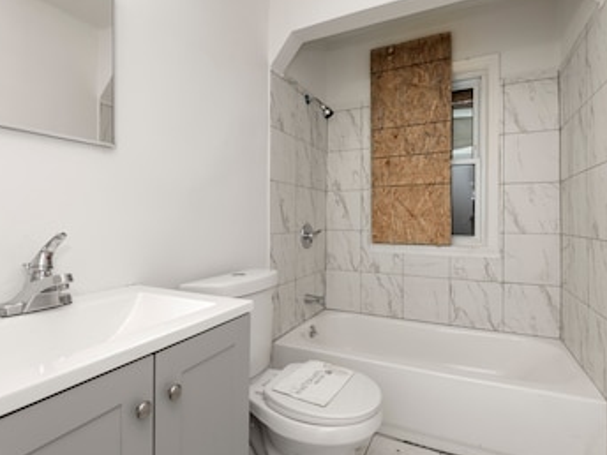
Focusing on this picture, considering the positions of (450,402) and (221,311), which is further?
(450,402)

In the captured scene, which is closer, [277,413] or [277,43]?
[277,413]

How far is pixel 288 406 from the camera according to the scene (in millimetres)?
1213

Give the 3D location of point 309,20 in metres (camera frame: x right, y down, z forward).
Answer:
(0.04, -1.07, 1.87)

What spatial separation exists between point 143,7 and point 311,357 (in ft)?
5.51

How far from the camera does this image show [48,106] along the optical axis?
39.1 inches

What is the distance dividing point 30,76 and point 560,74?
8.11 ft

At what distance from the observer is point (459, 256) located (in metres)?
2.28

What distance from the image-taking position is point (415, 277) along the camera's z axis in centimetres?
239

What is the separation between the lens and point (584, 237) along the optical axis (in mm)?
1616

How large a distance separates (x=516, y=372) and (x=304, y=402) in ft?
4.65

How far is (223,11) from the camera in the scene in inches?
64.2

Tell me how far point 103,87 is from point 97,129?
0.14 meters

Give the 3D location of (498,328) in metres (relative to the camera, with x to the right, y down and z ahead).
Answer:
(1.18, 0.61, 2.14)

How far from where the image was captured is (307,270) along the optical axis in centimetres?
238

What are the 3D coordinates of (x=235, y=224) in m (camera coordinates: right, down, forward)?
(-0.31, -0.01, 1.70)

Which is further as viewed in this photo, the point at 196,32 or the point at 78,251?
the point at 196,32

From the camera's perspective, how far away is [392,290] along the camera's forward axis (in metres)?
2.45

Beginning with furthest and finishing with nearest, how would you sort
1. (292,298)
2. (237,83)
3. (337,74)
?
1. (337,74)
2. (292,298)
3. (237,83)

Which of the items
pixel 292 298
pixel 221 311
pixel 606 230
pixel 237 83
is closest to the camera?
pixel 221 311

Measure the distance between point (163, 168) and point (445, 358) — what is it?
6.30 ft

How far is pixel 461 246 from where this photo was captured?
2.33m

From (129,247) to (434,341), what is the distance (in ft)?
6.01
